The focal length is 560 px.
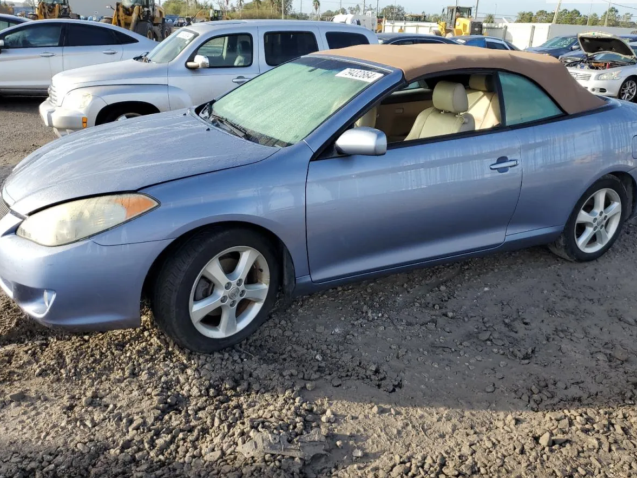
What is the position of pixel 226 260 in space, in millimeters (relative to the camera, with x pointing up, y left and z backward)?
(-111, 486, -2981)

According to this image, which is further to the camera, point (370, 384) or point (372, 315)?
point (372, 315)

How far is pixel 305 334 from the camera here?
3.30m

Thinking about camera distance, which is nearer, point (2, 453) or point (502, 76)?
point (2, 453)

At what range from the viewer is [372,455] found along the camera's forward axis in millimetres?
2427

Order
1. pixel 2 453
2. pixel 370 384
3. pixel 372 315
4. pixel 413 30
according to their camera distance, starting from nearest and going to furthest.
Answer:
pixel 2 453 → pixel 370 384 → pixel 372 315 → pixel 413 30

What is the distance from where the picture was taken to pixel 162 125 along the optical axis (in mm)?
3674

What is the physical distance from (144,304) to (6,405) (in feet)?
2.66

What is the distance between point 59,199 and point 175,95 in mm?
4297

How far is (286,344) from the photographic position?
3.21m

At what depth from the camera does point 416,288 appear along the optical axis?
3845mm

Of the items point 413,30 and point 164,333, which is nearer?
point 164,333

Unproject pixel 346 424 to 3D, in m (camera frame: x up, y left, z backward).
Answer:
(-0.86, -0.13, -2.60)

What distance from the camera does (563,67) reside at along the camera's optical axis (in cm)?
397

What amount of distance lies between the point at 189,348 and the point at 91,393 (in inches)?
20.1

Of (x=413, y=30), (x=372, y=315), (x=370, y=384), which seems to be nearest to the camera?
(x=370, y=384)

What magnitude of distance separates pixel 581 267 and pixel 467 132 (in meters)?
1.56

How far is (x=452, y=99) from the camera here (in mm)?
3637

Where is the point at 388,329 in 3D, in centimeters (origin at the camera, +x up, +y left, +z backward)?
(-55, -42, -337)

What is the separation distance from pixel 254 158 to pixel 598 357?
2238 mm

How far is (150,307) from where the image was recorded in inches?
116

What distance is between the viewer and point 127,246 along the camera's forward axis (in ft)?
8.64

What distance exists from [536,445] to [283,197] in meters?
1.68
